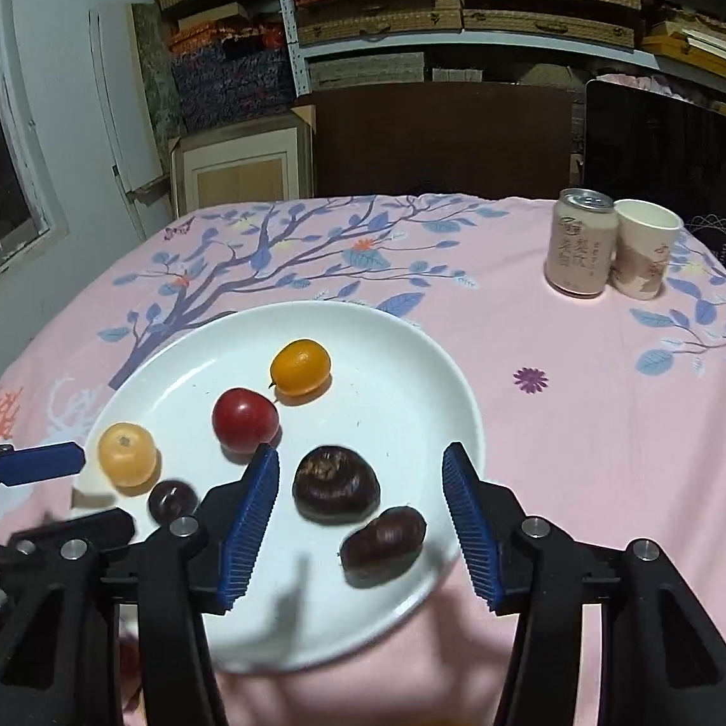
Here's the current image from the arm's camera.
Could you work out the distance between the can seen at column 583, row 231 and the orange-yellow fruit seen at column 301, row 365? Answer: 25.8 centimetres
How far is the paper cup seen at column 647, row 228 from me, looking through this camera? Answer: 26.4 centimetres.
Work out whether the red tomato seen at column 245, row 420 or the orange-yellow fruit seen at column 301, row 365 is the more distant one. Answer: The orange-yellow fruit, it's more distant.
I'm curious how wide the orange-yellow fruit seen at column 301, row 365 is. Answer: Maybe 4.0 centimetres.
